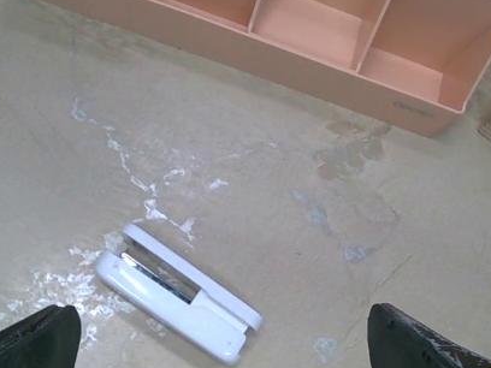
the spot at [467, 79]-the white stapler at pixel [182, 297] closer to camera:
the white stapler at pixel [182, 297]
the spot at [323, 190]-the spot at [456, 358] closer to camera:
the spot at [456, 358]
the spot at [471, 106]-the spot at [39, 93] closer to camera:
the spot at [39, 93]
the spot at [331, 34] depth (from camera):
391 millimeters
